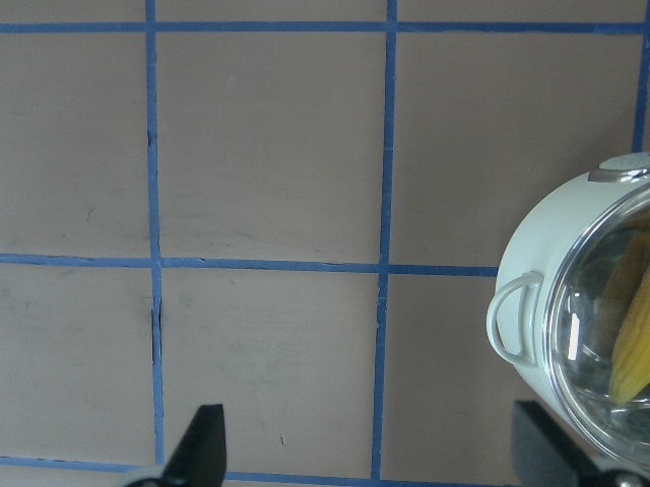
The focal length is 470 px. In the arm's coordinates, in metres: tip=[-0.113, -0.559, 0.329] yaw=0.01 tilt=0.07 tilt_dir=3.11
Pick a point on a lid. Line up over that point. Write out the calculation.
Lid: pixel (596, 335)
Where the gripper would land: (361, 268)
Error right in the image ≈ 0.217 m
Error up in the image ≈ -0.058 m
Image right, in the arm's axes = (cos(yaw), sin(yaw)) = (cos(0.01), sin(0.01)) = (1.000, 0.010)
Image up, in the arm's axes = (-sin(yaw), cos(yaw)) = (-0.010, 1.000)
Move = error right × image right + error up × image up = 0.217 × (1.000, 0.010) + (-0.058) × (-0.010, 1.000) = (0.218, -0.056) m
New position = tip + move = (-0.113, -0.559) + (0.218, -0.056) = (0.105, -0.615) m
Distance to move = √(0.218² + (-0.056)²) = 0.225 m
Lined up before the move (within 0.02 m)? 0.225 ≥ 0.02, so no
